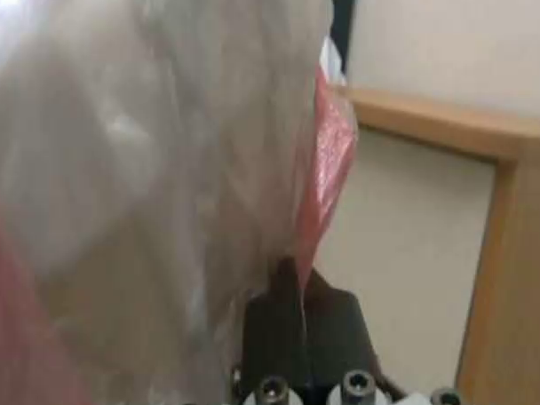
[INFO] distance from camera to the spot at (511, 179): 10.8 in.
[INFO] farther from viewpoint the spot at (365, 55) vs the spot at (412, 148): The spot at (365, 55).
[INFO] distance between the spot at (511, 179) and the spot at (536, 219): 1.8 in.
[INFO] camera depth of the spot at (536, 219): 11.8 in.
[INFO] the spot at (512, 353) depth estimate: 12.7 in.
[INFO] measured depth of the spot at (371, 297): 14.6 in.
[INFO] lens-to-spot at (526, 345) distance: 13.2 in.
